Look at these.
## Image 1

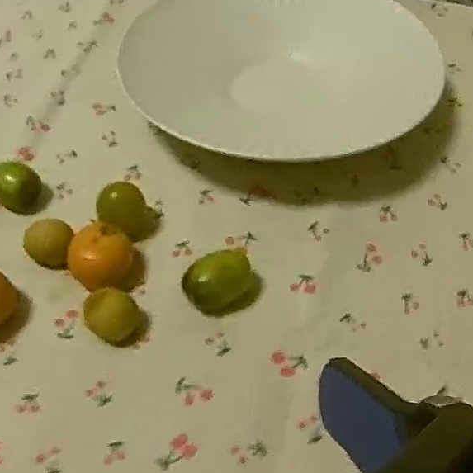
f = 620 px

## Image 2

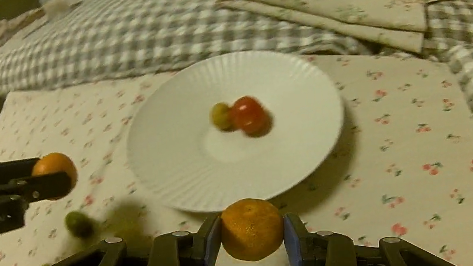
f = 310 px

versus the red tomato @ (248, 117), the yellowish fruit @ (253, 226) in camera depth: closer
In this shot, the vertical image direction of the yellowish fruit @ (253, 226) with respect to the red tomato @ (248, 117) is down.
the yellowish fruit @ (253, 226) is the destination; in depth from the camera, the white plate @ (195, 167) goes closer
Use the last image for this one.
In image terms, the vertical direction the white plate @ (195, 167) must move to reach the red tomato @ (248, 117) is up.
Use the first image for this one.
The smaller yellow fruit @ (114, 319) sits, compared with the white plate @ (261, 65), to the left in the photo.
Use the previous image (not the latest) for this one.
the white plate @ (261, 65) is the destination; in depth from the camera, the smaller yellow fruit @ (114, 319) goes farther
